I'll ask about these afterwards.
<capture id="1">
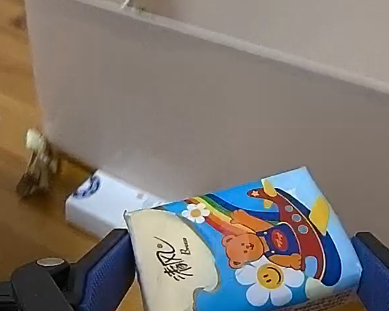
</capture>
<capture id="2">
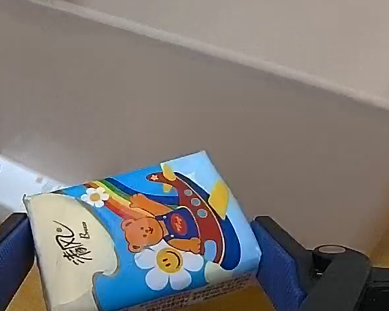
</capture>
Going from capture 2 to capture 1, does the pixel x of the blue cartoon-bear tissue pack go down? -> No
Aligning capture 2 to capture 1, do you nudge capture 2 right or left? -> Right
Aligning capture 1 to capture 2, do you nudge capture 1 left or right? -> Left
